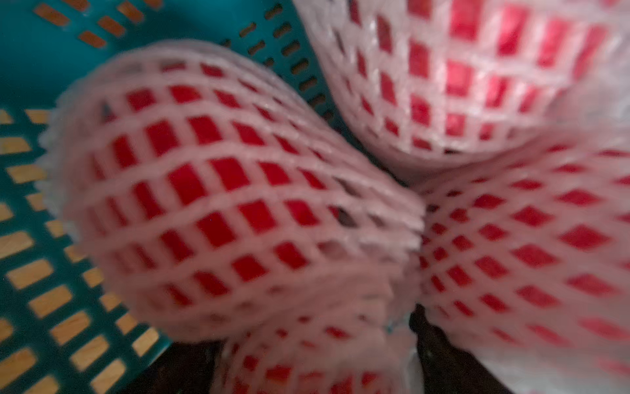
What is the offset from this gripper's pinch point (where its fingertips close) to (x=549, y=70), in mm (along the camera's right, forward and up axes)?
(53, -45, 76)

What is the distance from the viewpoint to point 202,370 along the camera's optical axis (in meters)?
0.08

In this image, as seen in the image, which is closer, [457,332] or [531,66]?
[531,66]

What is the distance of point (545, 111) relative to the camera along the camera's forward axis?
0.06m

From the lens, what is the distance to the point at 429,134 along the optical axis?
0.221ft

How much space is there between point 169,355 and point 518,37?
121mm

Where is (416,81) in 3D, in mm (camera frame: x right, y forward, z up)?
(25, 57, 26)

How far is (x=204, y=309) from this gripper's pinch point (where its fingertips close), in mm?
50

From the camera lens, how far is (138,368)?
12.7cm

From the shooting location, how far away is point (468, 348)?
0.07 metres

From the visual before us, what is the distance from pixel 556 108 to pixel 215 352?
12.8cm

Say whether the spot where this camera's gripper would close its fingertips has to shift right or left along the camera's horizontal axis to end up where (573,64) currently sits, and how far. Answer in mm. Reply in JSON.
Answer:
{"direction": "right", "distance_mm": 57}

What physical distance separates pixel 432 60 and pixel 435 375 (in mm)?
94

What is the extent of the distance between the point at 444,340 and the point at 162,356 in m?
0.09

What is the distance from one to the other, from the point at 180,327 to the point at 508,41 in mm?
110

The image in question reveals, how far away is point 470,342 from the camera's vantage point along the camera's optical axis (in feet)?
0.23

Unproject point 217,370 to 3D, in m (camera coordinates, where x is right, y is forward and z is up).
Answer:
(-0.034, 0.074, -0.057)

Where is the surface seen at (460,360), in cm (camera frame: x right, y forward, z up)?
(4.2, 6.6, -4.8)

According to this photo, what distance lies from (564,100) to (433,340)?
0.251 ft

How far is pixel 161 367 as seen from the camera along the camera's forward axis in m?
0.06

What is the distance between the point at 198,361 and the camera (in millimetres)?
77

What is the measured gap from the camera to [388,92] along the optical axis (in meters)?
0.06

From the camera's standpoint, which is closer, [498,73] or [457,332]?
[498,73]

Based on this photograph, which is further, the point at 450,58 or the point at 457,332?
the point at 457,332
